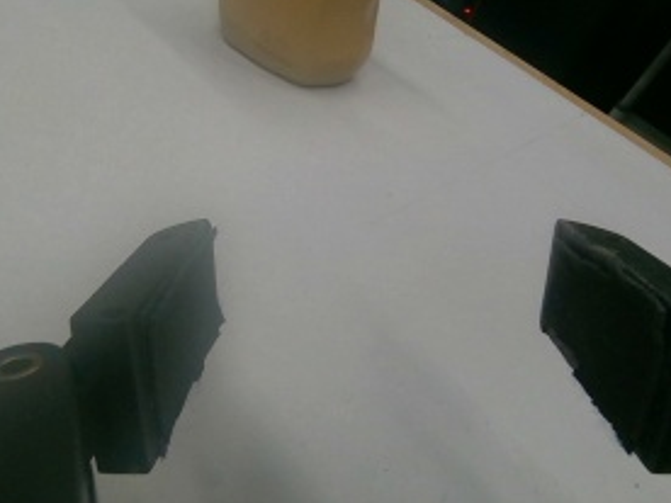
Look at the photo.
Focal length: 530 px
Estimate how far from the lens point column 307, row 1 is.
24.2 centimeters
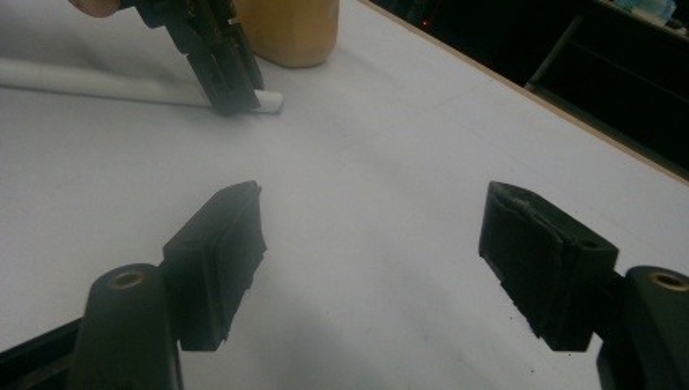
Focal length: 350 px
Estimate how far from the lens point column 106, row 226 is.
13.1 centimeters
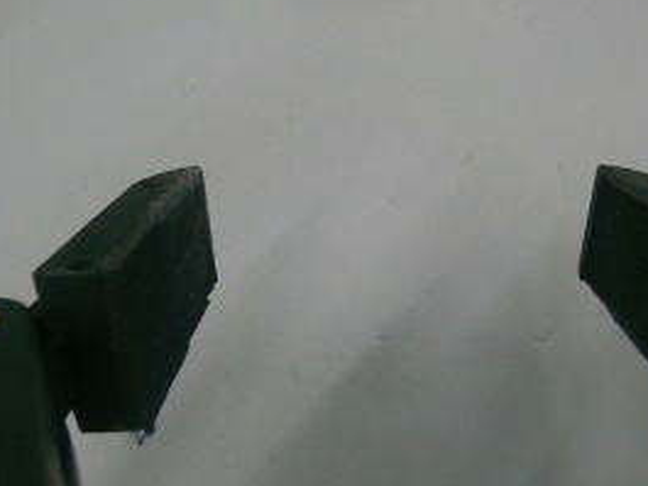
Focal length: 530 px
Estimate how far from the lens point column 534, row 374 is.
11.2 centimeters
